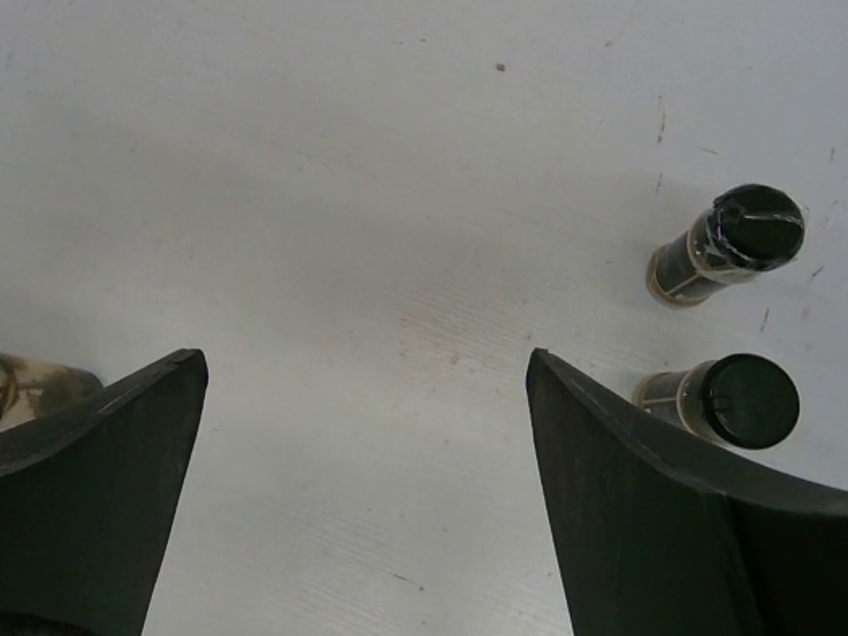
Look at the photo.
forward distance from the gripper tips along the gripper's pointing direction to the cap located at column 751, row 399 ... 5.4 cm
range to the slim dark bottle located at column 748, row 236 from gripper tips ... 21.6 cm
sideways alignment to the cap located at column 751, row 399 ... 16.0 cm right
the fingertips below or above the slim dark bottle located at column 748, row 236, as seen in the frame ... below
